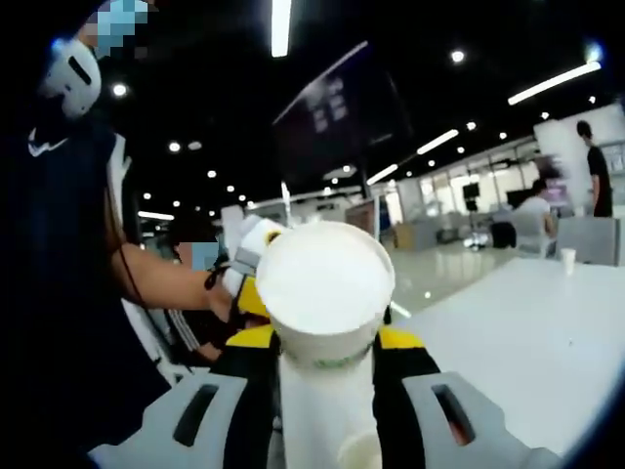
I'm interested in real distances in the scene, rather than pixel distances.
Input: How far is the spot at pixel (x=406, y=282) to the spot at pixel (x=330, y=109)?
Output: around 3241 mm
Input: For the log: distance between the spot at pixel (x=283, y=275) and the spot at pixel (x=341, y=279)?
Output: around 23 mm
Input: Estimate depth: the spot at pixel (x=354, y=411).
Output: around 278 mm
